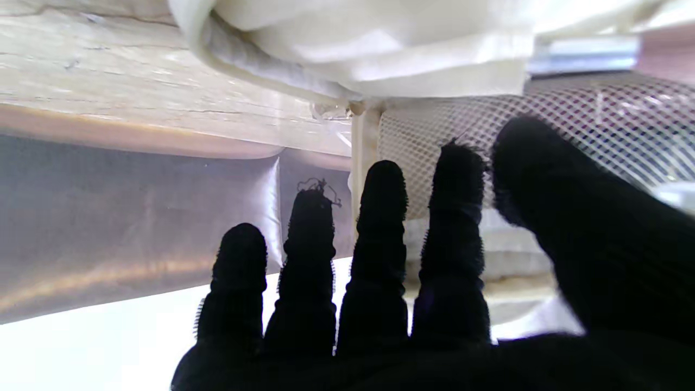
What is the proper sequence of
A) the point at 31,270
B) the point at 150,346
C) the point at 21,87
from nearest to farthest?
the point at 21,87, the point at 31,270, the point at 150,346

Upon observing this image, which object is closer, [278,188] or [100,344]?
[100,344]

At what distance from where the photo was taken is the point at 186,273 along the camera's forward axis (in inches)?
15.96

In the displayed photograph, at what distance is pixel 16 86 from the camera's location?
0.794ft

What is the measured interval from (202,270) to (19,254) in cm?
18.4

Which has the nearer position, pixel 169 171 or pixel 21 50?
pixel 21 50

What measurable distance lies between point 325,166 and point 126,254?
14.41 inches

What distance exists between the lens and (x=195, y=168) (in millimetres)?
432

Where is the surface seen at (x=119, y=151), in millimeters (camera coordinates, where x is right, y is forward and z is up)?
(-286, 369, 54)

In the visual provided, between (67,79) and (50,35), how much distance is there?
88mm

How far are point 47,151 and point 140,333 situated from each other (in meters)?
0.235

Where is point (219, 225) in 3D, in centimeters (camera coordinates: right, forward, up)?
(-19.3, 44.5, -4.6)

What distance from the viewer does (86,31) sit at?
0.144m

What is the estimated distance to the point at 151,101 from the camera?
0.271 m

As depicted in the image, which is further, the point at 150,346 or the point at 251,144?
the point at 251,144

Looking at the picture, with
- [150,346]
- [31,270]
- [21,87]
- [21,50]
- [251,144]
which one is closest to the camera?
[21,50]

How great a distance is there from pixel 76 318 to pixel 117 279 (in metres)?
0.052

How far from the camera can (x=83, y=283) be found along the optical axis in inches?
13.00

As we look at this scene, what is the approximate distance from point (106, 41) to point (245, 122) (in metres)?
0.189

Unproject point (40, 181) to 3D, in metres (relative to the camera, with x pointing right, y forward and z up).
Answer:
(-0.333, 0.316, 0.015)

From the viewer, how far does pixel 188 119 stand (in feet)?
1.104

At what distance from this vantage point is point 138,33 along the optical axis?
0.145m

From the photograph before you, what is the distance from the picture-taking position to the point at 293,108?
280 millimetres
